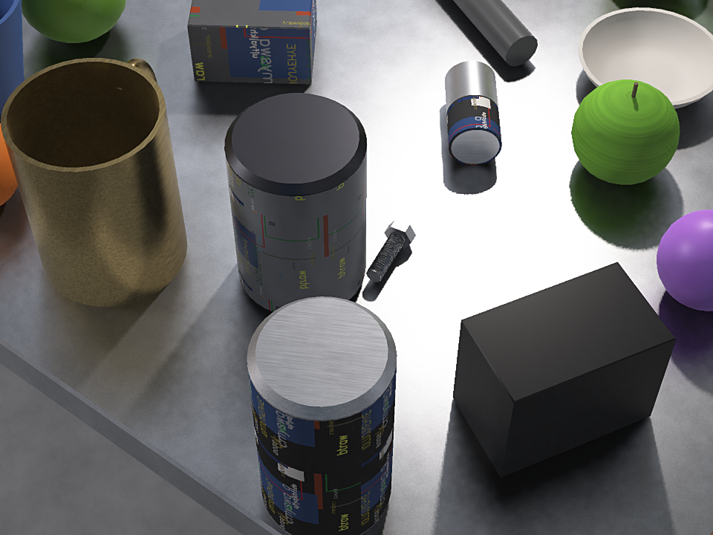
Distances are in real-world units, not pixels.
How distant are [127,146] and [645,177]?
0.308m

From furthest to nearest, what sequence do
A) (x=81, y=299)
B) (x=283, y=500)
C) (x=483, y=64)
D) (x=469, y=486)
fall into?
(x=483, y=64) → (x=81, y=299) → (x=469, y=486) → (x=283, y=500)

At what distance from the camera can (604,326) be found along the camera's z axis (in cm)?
62.2

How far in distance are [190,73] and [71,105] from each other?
5.98 inches

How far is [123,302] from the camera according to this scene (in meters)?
0.717

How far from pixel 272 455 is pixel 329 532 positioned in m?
0.062

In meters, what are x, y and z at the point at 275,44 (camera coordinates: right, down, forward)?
(-0.052, -0.143, 0.810)

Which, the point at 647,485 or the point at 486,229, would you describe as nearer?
the point at 647,485

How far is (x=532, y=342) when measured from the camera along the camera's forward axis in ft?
2.021

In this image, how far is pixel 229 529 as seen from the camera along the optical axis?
4.887 ft

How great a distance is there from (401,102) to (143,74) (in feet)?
0.677

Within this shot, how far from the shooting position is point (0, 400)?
1.604 metres

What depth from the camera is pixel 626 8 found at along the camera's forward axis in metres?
0.885

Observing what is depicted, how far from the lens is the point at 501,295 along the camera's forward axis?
2.376 feet

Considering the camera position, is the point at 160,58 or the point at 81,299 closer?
the point at 81,299

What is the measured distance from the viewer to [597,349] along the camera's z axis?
24.14 inches

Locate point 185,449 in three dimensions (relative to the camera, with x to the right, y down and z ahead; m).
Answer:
(-0.090, 0.095, 0.660)
